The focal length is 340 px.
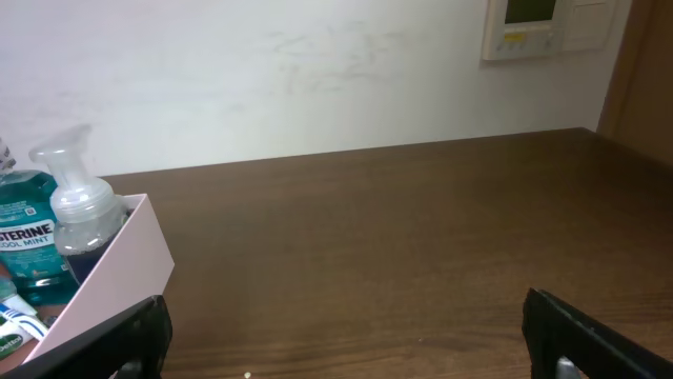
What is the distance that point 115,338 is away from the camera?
0.072 metres

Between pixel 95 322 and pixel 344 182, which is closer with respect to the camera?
pixel 95 322

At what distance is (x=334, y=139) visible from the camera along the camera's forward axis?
61.8cm

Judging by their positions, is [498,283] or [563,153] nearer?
[498,283]

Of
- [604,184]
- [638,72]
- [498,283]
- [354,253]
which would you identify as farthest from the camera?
[638,72]

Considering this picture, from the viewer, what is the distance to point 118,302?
264 millimetres

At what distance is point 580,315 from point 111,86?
0.643m

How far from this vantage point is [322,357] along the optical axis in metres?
0.270

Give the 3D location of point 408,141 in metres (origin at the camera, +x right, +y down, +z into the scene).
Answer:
(0.139, -0.087, 0.635)

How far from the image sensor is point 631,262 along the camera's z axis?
336mm

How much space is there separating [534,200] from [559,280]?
151 mm

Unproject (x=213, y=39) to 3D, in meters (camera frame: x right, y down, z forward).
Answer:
(-0.183, -0.228, 0.520)

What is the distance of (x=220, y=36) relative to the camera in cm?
51.8

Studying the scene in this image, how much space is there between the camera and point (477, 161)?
1.829 ft

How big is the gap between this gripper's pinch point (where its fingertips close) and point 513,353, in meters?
0.236

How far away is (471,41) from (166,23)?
1.573ft

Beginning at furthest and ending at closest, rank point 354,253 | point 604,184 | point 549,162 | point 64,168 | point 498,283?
point 549,162, point 604,184, point 354,253, point 498,283, point 64,168

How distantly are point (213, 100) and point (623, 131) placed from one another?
72.2 cm

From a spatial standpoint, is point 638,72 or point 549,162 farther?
point 638,72

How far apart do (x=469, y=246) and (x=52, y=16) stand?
64.3 centimetres

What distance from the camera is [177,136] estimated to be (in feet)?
1.922

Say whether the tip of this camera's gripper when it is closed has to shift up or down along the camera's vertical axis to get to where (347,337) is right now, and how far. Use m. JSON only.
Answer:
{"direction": "down", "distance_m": 0.089}

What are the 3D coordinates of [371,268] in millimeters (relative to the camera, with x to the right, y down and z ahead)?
(39, 83, 354)

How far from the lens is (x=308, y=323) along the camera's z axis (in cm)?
29.9

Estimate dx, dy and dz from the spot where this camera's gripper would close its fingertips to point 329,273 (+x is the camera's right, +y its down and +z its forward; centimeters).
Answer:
(-0.4, 5.2, 25.7)

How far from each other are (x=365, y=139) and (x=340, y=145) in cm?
4.7

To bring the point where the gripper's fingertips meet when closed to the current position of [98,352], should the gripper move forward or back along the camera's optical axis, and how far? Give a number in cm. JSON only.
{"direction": "back", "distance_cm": 2.7}
